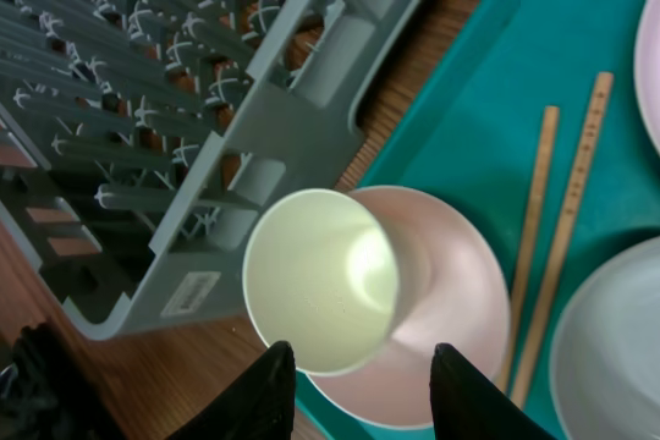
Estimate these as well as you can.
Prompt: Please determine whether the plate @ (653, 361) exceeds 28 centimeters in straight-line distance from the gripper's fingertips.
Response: no

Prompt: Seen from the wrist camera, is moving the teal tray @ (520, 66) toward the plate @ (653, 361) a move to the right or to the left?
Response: right

